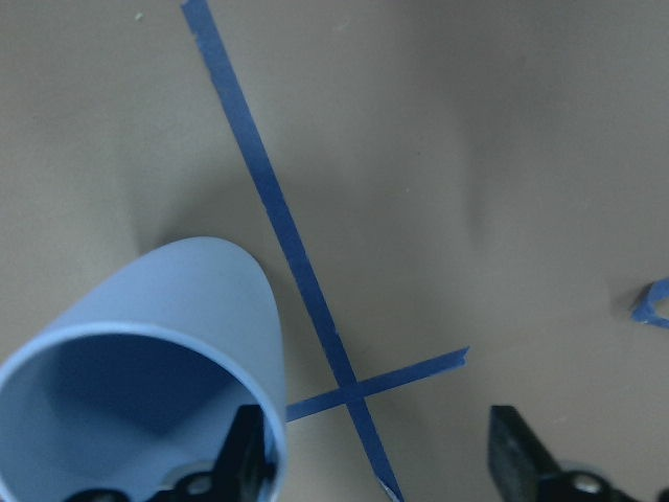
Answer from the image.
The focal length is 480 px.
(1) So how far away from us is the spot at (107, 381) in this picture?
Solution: 7.3 in.
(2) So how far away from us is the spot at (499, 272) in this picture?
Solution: 9.1 in.
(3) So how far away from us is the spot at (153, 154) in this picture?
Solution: 8.1 in.
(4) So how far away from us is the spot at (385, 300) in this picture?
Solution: 9.2 in.
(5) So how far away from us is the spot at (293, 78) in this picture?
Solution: 7.8 in.
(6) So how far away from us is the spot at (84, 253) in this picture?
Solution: 8.6 in.
